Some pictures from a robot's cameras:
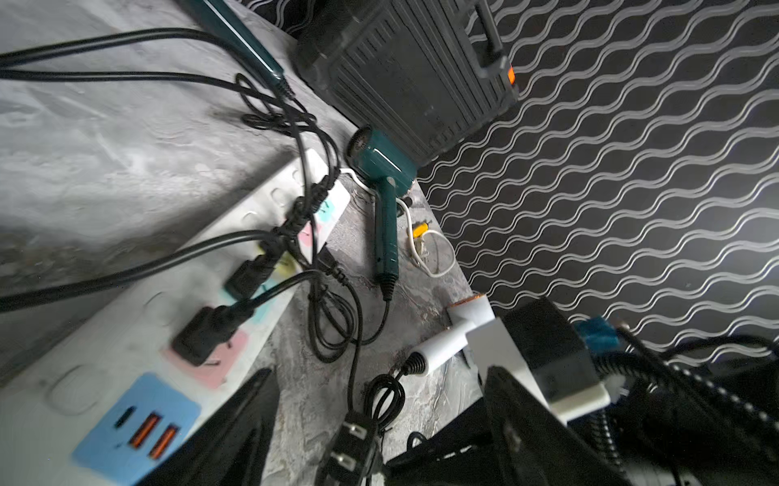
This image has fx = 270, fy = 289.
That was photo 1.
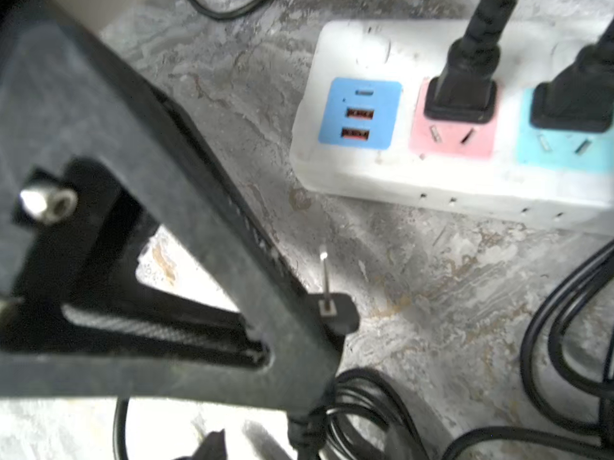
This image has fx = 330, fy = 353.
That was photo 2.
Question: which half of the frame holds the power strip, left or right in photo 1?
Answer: left

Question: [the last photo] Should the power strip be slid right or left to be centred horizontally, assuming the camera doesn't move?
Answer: left

